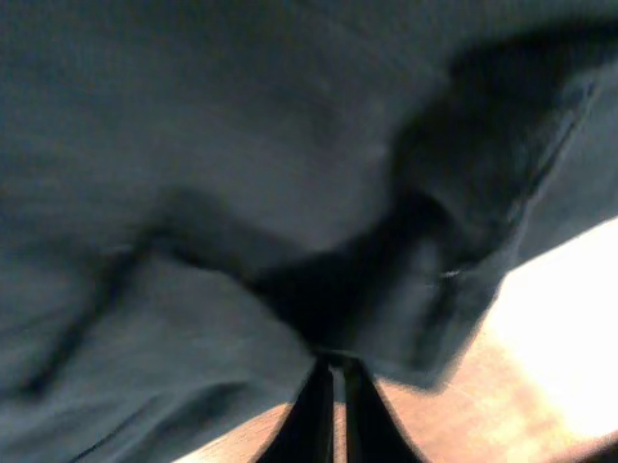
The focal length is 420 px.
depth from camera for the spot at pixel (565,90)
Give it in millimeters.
Roughly 87 millimetres.
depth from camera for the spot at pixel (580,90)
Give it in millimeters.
Roughly 88 millimetres.
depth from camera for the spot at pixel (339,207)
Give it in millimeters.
Roughly 106 millimetres.
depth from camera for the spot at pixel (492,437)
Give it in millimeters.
Roughly 197 millimetres.
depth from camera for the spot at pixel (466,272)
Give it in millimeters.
Roughly 101 millimetres.
